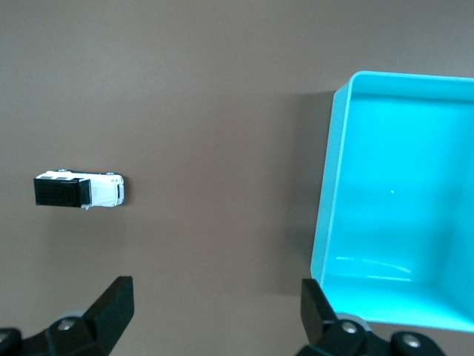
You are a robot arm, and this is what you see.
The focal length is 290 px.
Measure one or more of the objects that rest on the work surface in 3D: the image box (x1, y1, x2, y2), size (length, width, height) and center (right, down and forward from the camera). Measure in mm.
1. white toy truck: [34, 169, 124, 209]; [119, 53, 52]; [-238, 15, 445] mm

